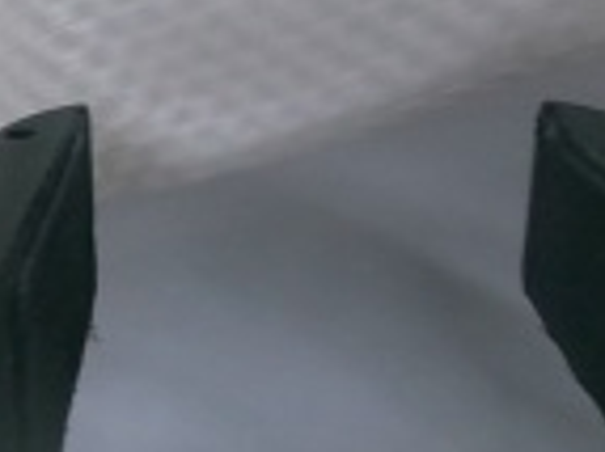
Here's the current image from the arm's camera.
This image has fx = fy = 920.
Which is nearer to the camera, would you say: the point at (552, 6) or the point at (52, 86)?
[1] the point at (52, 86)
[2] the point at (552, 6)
2
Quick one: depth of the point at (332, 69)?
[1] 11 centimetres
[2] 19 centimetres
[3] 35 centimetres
1
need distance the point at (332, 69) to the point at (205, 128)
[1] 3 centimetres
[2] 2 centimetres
2
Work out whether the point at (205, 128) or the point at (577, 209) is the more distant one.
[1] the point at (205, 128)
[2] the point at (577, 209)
1
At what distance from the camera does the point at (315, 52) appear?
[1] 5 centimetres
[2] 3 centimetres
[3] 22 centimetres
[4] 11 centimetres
4
